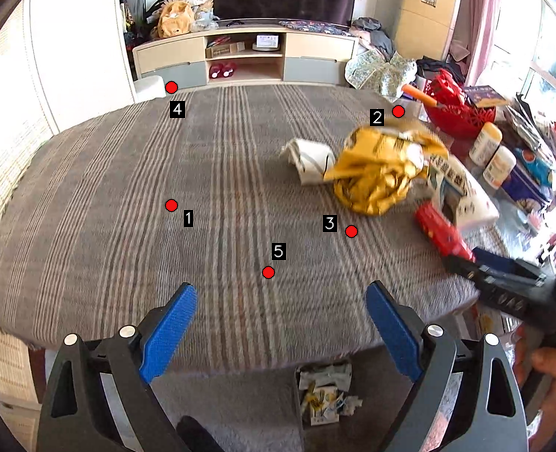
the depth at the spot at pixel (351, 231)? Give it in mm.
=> 228 millimeters.
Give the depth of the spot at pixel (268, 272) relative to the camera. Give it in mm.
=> 198 millimeters.
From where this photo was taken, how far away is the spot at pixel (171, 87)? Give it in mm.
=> 1207 millimeters.
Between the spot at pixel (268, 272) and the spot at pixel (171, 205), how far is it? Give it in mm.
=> 135 millimeters.
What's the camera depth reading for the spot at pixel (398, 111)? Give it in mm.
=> 430 millimeters.
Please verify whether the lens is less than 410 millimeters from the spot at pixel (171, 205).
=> Yep.
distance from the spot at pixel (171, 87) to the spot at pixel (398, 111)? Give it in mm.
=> 1436 millimeters.
